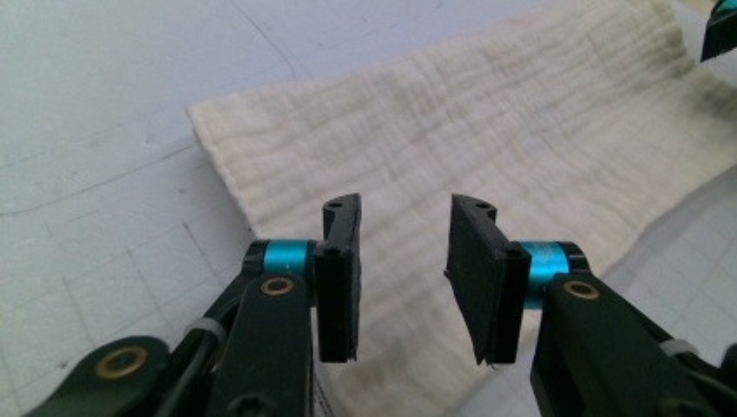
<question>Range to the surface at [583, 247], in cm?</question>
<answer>16.6 centimetres or so.</answer>
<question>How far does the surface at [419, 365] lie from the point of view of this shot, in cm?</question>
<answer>Roughly 12.7 centimetres.</answer>
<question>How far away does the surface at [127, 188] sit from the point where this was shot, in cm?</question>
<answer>The depth is 14.2 centimetres.</answer>
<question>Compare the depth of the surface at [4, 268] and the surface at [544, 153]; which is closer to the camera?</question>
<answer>The nearer one is the surface at [4, 268].</answer>
